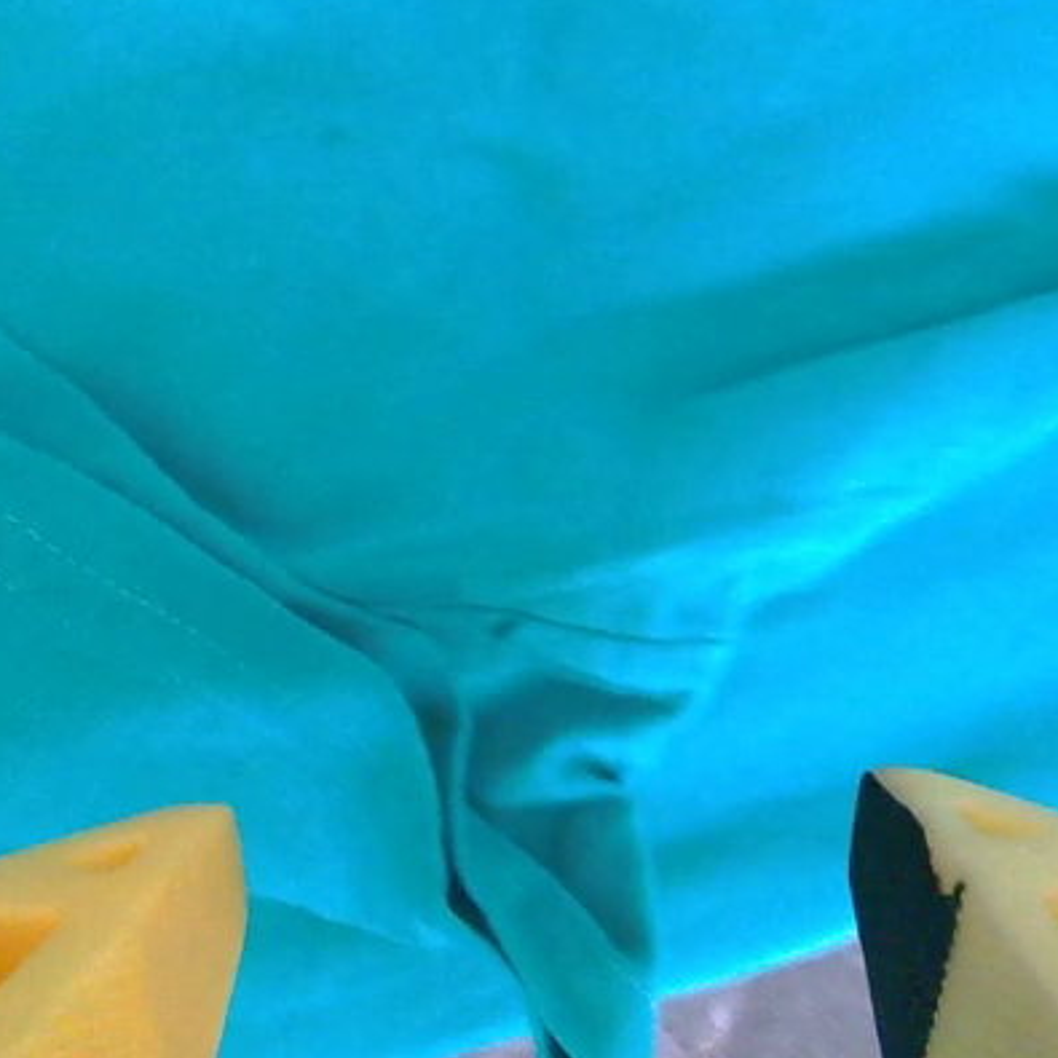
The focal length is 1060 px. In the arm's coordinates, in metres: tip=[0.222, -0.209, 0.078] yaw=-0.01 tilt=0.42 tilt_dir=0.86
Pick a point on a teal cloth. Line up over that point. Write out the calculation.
Teal cloth: at (545, 786)
Where the gripper would land: (435, 633)
Gap right in the picture ≈ 0.015 m
Gap up in the picture ≈ -0.025 m
Picture right, in the arm's axes = (cos(yaw), sin(yaw)) = (cos(-0.01), sin(-0.01)) = (1.000, -0.010)
Picture up, in the arm's axes = (-sin(yaw), cos(yaw)) = (0.010, 1.000)
Move = gap right × picture right + gap up × picture up = 0.015 × (1.000, -0.010) + (-0.025) × (0.010, 1.000) = (0.015, -0.025) m
Target = tip + move = (0.222, -0.209) + (0.015, -0.025) = (0.237, -0.234) m
Distance to move = √(0.015² + (-0.025)²) = 0.029 m
Lined up to begin with (within 0.02 m)? 0.029 ≥ 0.02, so no
